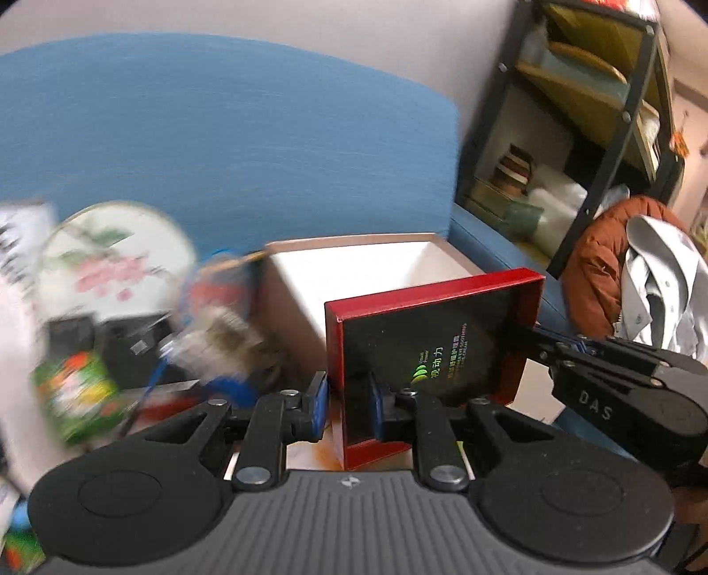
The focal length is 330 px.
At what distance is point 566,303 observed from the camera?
39.2cm

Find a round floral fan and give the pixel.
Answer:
(115, 261)

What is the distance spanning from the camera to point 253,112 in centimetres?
30.2

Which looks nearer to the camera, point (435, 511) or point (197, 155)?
point (435, 511)

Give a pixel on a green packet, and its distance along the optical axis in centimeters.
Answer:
[75,394], 17.0 centimeters

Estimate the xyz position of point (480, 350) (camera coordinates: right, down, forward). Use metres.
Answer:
(0.074, 0.028, 0.173)

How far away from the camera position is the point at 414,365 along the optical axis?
0.154m

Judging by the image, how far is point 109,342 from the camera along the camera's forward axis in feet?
0.868

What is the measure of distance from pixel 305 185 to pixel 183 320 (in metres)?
0.204

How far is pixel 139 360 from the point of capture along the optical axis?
0.834 ft

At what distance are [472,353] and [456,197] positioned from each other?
557 millimetres

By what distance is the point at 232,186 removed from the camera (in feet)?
1.055

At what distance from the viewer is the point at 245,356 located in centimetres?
29.3

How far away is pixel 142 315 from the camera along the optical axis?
0.312 meters

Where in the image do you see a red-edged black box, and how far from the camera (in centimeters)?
(425, 350), 15.4 centimeters

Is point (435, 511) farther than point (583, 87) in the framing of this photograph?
No

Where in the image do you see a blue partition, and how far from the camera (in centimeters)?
[221, 133], 29.3 centimeters

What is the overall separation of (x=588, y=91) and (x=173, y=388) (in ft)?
2.364

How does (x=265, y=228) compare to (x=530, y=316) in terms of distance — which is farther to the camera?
(x=265, y=228)

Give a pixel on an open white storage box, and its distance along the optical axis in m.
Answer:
(354, 274), 0.443 m

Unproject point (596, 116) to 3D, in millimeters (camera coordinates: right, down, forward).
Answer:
(516, -381, 460)

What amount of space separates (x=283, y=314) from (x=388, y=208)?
0.224m
